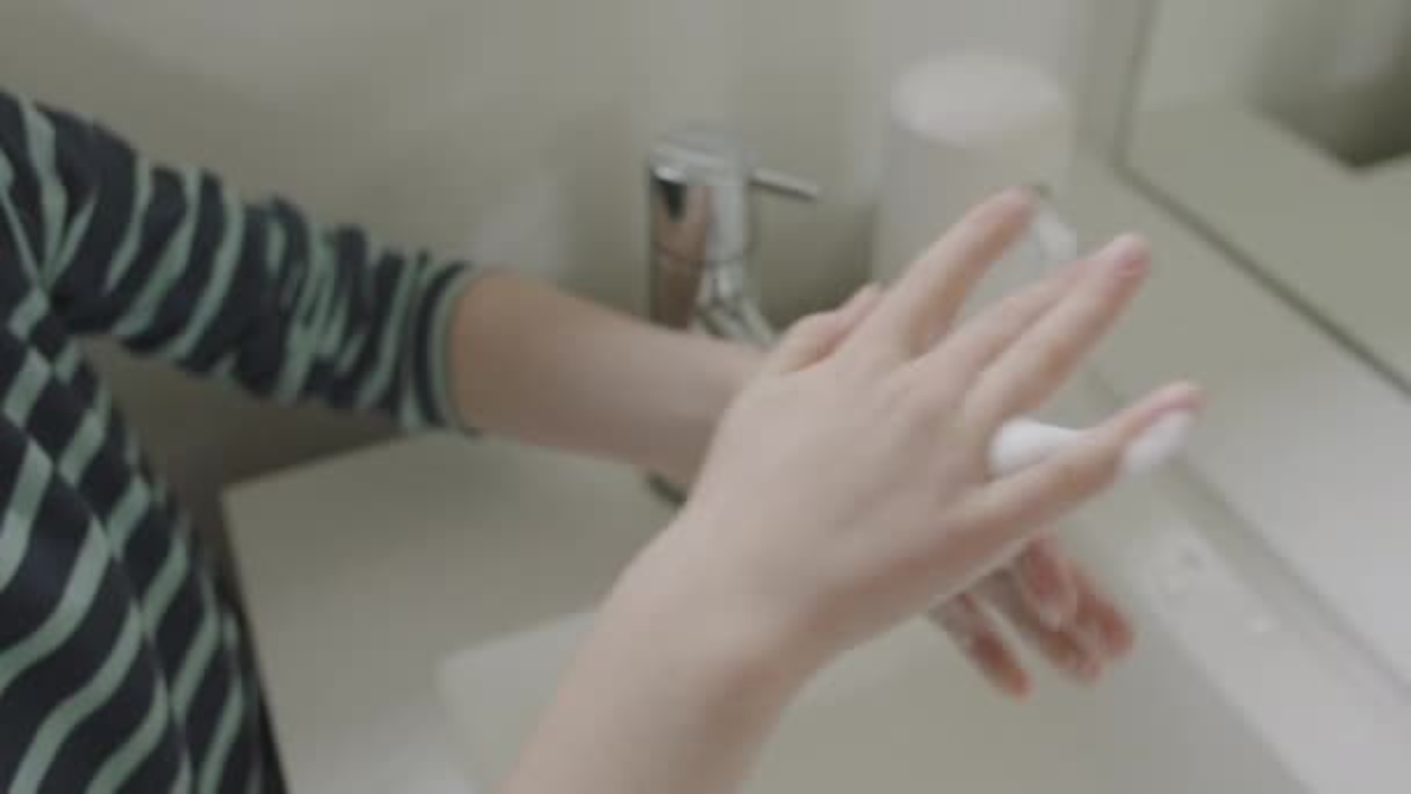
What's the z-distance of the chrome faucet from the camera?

100.0 cm

